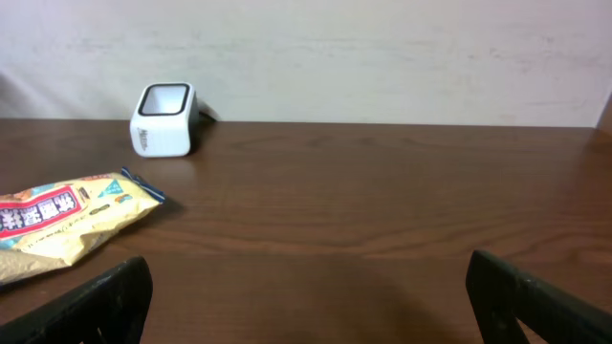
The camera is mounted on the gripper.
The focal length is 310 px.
> Measuring sideways from the scanner, which edge of the frame, right or left, could a ruler reach in the shortest distance?
Left.
> Was the camera aimed too far right to have the scanner centred?
Yes.
